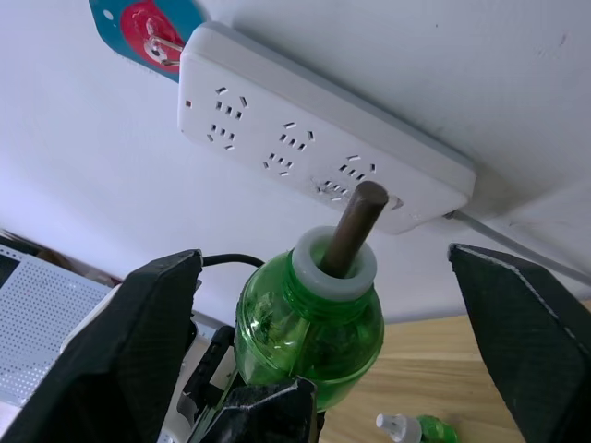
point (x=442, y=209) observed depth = 24cm
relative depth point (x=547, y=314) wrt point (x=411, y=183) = -16cm
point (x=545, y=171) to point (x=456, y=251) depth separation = 12cm
